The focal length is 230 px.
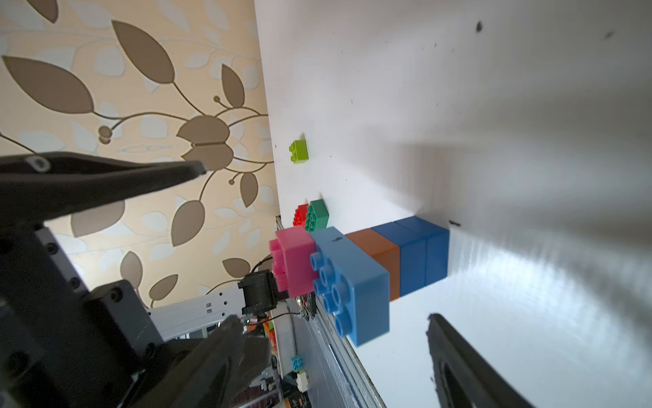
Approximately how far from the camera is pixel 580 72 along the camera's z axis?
76 mm

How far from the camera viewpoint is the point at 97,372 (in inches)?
4.75

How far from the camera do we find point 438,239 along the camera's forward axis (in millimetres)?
129

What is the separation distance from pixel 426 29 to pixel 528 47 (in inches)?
2.15

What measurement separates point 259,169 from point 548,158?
827 millimetres

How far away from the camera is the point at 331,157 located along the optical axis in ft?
0.853

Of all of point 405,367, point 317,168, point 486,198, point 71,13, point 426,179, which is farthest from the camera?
point 71,13

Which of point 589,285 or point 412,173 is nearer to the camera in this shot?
point 589,285

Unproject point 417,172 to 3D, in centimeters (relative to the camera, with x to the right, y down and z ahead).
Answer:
(5.7, -1.7, 14.7)

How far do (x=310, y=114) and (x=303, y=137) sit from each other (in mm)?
44

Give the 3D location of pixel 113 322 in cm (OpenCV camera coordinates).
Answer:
(-12.2, 6.4, 12.9)

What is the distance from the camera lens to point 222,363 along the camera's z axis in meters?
0.081

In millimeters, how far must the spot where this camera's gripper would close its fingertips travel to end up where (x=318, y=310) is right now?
370

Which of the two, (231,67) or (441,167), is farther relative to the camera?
(231,67)

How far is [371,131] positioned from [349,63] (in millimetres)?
60

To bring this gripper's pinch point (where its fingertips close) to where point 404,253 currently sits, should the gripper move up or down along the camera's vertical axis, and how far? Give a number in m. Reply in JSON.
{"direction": "up", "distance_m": 0.025}

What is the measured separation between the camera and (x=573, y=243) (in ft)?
0.280

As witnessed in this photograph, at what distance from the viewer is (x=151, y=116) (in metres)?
0.676

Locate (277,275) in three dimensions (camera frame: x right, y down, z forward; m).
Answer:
(-0.032, 0.043, 0.143)

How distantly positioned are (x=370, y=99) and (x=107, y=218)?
89.0cm

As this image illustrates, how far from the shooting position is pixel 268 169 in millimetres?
852

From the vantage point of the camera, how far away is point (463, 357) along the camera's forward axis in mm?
72

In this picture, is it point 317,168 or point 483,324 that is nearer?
point 483,324

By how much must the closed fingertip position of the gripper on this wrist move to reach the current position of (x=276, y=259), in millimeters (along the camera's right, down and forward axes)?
(-32, -17, 44)

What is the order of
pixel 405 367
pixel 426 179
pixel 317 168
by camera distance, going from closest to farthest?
1. pixel 426 179
2. pixel 405 367
3. pixel 317 168

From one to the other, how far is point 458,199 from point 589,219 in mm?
49

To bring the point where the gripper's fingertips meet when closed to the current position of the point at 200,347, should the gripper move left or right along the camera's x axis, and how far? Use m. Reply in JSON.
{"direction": "left", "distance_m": 0.043}
